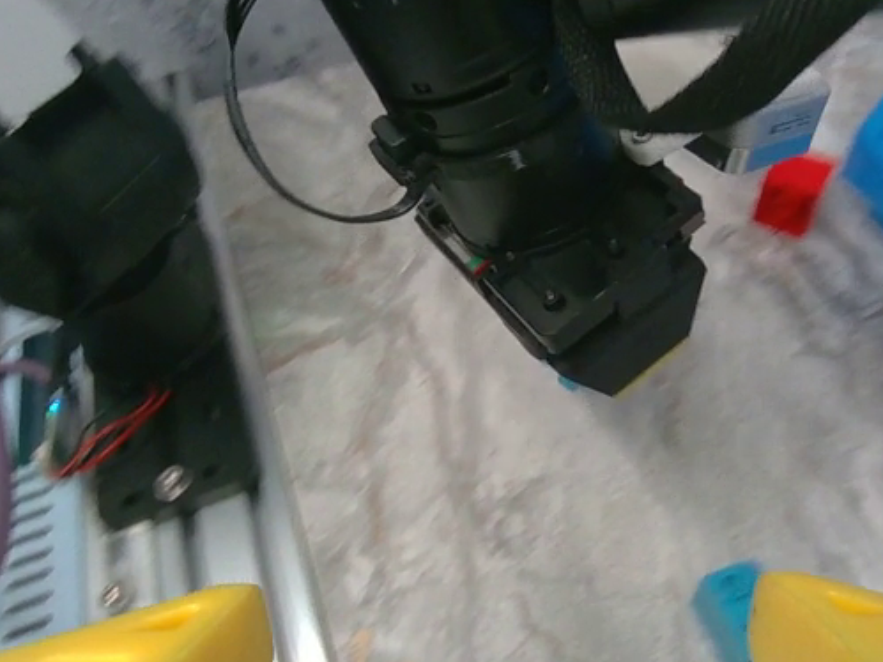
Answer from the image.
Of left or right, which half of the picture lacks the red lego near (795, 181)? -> left
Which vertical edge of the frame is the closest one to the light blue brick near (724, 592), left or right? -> right
